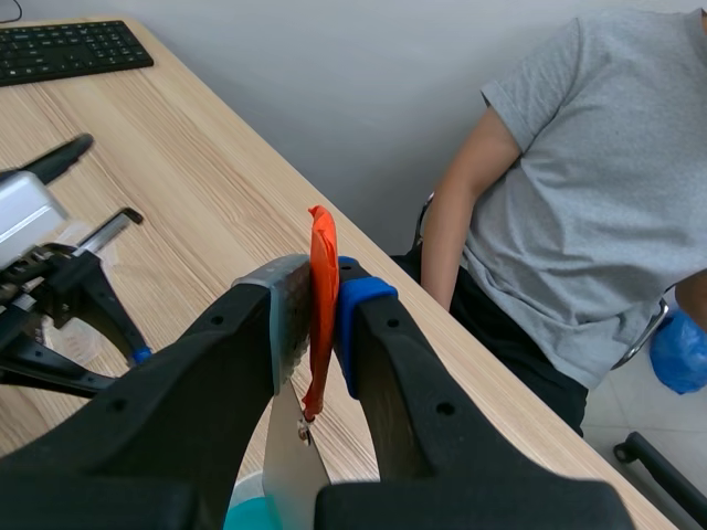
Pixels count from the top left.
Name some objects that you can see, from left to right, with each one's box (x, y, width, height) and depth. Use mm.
black keyboard: [0, 21, 154, 65]; 608 mm
chair: [413, 193, 294, 336]; 1288 mm
blue plastic bag: [650, 310, 57, 84]; 1534 mm

